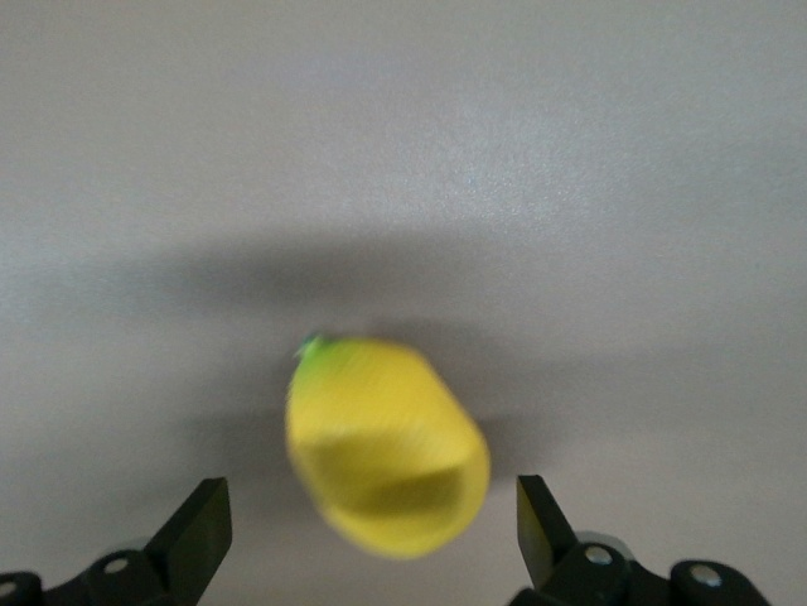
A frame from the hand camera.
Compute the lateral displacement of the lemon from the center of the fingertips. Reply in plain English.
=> To be in line with the lemon, the fingertips should slide 0.6 centimetres to the right.
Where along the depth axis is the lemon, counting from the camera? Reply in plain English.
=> The distance between the lens and the lemon is 15.3 centimetres.
